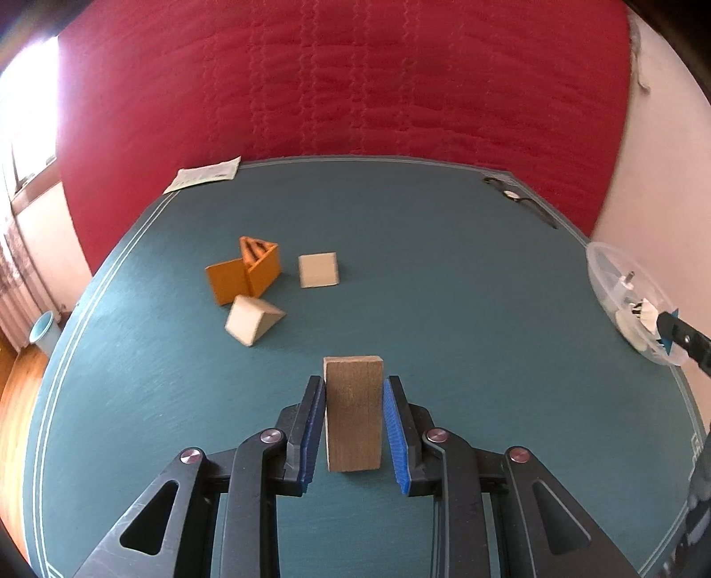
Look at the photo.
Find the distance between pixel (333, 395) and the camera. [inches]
The depth is 4.7 inches.

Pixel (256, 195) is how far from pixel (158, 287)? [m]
That's roughly 0.203 meters.

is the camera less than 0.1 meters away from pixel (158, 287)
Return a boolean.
false

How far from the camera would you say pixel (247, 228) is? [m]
Around 0.290 meters.

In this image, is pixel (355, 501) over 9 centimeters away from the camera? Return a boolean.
true

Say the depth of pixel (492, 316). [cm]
Estimated at 21.5 centimeters.

